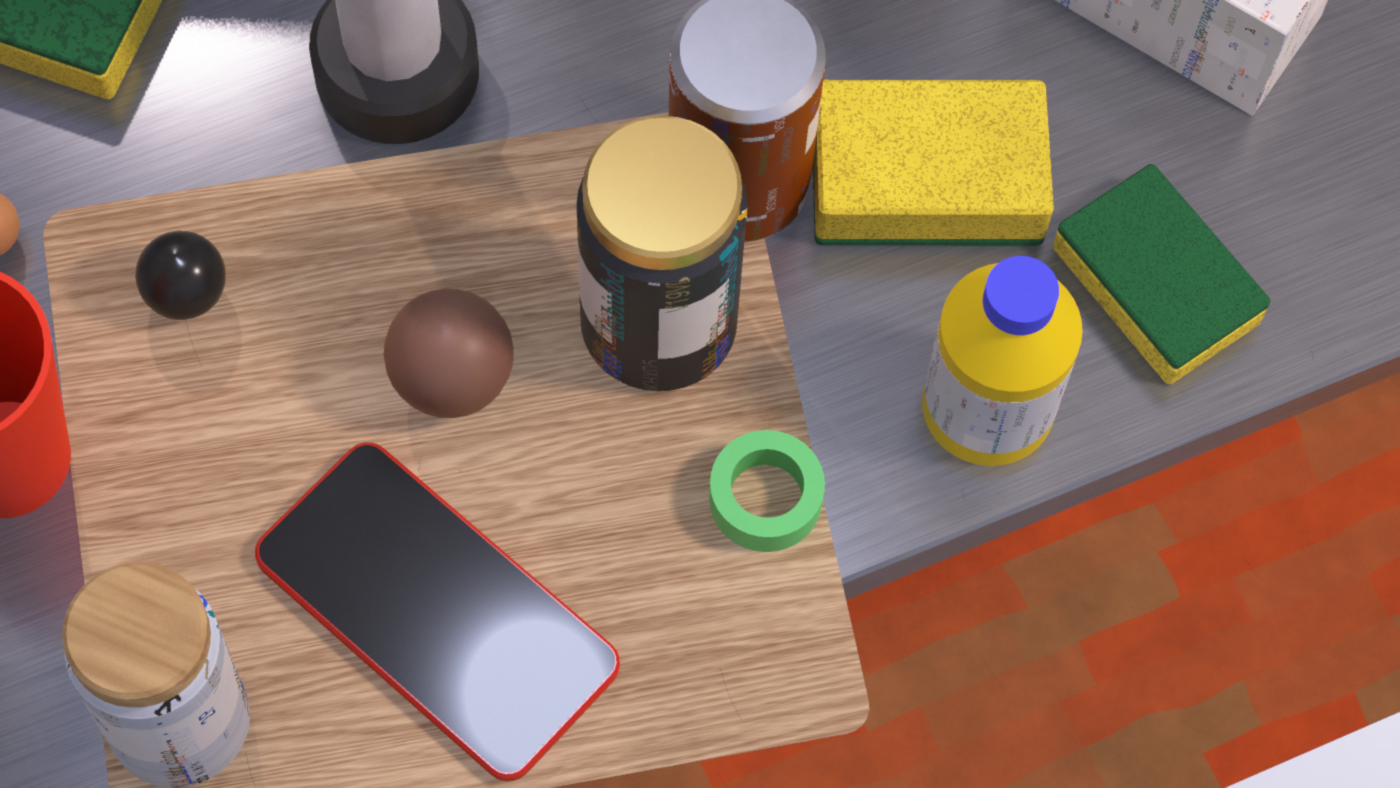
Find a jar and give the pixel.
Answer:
[660,252]

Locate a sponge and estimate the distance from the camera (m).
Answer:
(1160,273), 1.299 m

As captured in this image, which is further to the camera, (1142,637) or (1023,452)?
(1142,637)

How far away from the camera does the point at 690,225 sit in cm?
117.5

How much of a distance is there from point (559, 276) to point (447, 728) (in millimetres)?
219

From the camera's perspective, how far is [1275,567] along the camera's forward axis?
2.230 m

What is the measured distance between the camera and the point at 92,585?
44.19 inches

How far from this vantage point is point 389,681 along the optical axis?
1235 millimetres

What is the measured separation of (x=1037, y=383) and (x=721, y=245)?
0.145 meters

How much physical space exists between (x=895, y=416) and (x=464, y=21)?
26.8 cm

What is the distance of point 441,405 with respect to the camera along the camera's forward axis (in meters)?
1.254

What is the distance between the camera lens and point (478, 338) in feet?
4.092

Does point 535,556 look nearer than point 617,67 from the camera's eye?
Yes

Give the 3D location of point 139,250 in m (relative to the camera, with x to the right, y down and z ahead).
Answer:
(-0.254, -0.065, 1.318)

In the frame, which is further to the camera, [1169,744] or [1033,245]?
[1169,744]

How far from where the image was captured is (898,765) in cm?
216.2

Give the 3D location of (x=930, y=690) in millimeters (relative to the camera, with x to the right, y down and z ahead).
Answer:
(174, 223, 2185)

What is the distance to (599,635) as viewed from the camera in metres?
1.244

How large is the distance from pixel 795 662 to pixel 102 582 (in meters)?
0.303
